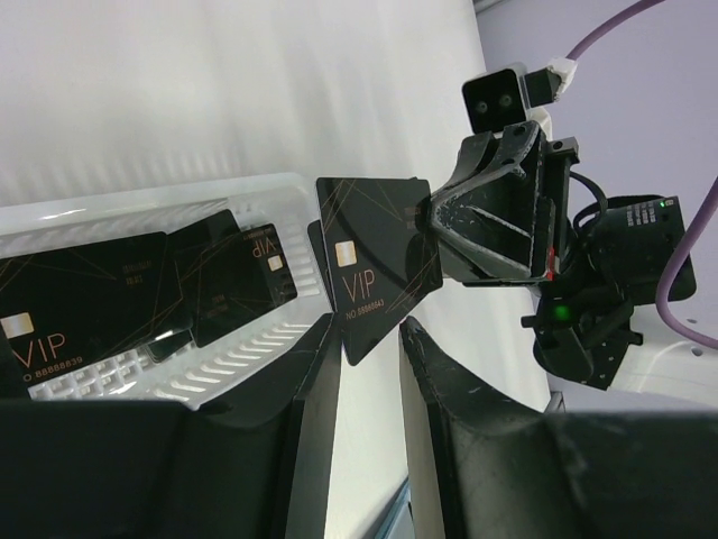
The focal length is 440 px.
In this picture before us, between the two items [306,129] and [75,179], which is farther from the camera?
[306,129]

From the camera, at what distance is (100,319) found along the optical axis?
20.2cm

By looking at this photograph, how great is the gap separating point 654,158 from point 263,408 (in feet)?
2.567

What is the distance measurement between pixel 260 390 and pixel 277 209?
234 millimetres

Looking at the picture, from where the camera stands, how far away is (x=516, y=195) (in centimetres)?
26.5

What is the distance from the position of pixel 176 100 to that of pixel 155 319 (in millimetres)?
130

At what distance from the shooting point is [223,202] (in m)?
0.266

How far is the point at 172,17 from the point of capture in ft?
0.859

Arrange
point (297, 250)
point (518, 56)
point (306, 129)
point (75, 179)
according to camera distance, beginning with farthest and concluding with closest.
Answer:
point (518, 56) > point (306, 129) > point (297, 250) > point (75, 179)

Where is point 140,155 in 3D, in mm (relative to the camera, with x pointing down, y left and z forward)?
(-62, 121, 236)

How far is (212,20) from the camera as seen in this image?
0.287 m

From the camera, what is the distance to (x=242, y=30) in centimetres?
30.7

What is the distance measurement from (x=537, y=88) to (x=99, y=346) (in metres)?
0.304

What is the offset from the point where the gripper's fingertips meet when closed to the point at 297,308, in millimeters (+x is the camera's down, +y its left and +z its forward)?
(8, 49, 163)

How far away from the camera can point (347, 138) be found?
0.390 meters

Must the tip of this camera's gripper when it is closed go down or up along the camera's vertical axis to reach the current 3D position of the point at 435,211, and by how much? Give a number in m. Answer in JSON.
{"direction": "up", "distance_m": 0.047}

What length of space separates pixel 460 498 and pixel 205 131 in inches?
10.53

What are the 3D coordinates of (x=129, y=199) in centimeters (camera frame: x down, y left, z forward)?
(-3.0, 10.0, 18.5)

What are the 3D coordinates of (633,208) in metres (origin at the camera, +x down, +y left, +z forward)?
(-0.043, -0.186, 0.301)

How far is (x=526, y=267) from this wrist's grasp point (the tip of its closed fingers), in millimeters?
130

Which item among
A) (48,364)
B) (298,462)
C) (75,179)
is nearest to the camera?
(298,462)

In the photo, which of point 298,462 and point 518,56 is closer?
point 298,462

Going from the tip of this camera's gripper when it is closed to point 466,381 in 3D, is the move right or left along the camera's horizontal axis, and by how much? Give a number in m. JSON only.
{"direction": "right", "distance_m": 0.020}

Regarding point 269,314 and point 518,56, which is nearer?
point 269,314

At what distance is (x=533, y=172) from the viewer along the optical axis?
0.866 feet

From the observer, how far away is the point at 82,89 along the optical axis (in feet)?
0.707

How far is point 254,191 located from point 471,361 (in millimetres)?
385
